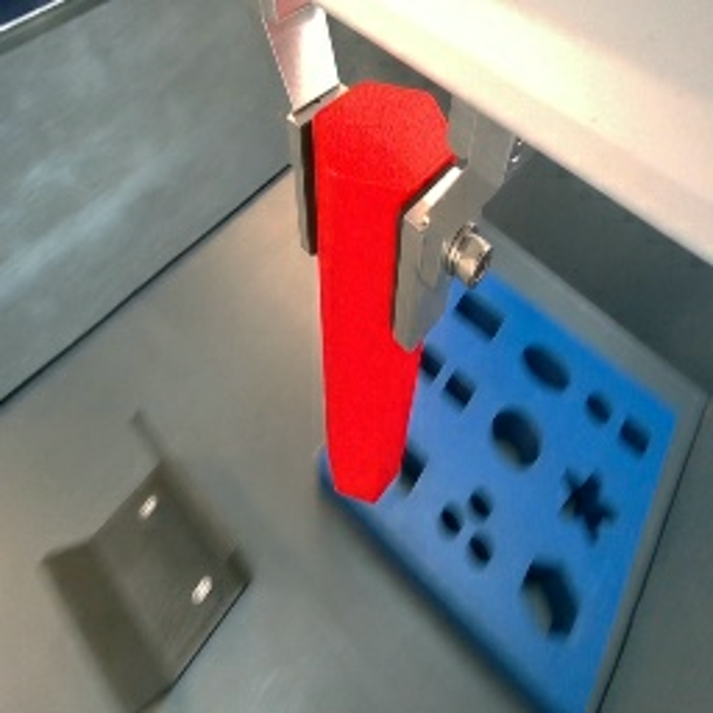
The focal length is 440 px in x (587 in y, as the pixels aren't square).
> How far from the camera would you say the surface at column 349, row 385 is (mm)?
164
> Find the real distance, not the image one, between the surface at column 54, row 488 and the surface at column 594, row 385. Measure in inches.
19.5
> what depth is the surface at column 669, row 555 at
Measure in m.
0.366
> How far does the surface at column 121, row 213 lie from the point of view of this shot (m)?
0.470
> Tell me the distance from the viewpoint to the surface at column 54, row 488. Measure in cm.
39.1
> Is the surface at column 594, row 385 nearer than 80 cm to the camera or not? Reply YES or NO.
YES
